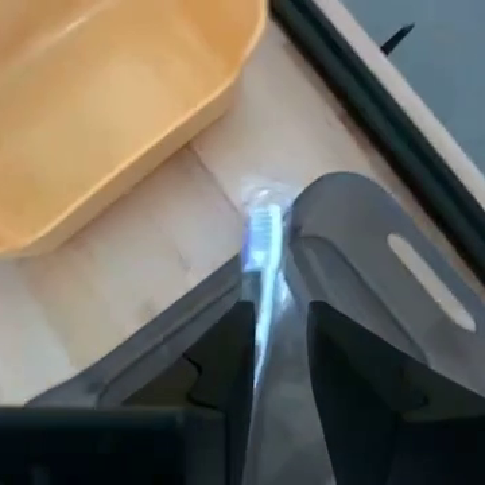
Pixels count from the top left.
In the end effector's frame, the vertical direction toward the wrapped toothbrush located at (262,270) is down.
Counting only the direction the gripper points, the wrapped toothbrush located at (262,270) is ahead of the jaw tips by 92 millimetres.
